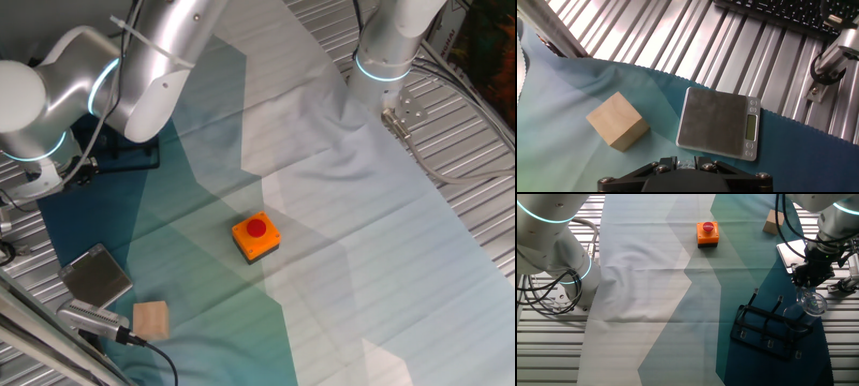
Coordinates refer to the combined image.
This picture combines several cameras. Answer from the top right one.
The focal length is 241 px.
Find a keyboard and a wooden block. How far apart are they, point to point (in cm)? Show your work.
Keyboard: at (773, 12), depth ≈ 45.7 cm
Wooden block: at (617, 128), depth ≈ 34.5 cm
Difference in the image plane ≈ 33.0 cm
Depth difference = 45.7 − 34.5 = 11.2 cm
Total distance = √(difference in the image plane² + depth difference²) = √(33.0² + 11.2²) = 34.8 cm
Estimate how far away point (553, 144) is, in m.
0.397
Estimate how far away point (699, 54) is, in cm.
45.5
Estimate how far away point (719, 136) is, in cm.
37.8
